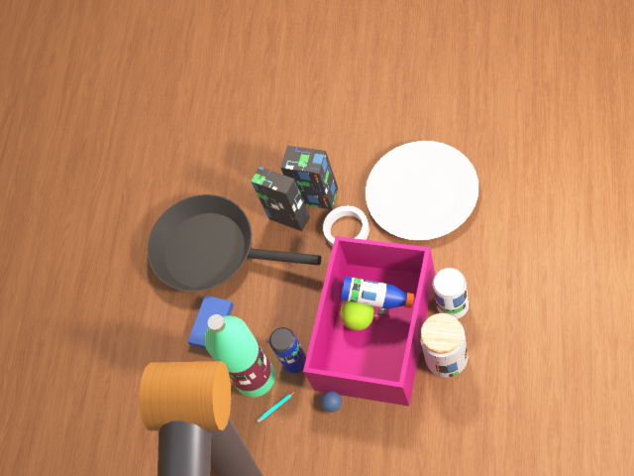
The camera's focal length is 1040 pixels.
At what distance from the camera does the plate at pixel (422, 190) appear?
2.32m
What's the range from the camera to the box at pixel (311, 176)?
2.22m
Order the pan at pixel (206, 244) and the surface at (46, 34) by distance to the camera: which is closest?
the pan at pixel (206, 244)
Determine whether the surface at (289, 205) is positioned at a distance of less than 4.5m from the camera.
yes
